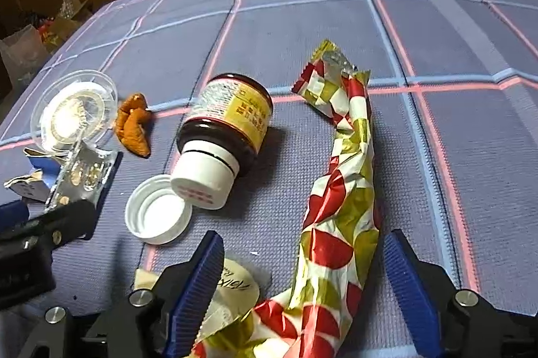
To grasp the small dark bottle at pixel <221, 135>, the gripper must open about 4.2 centimetres.
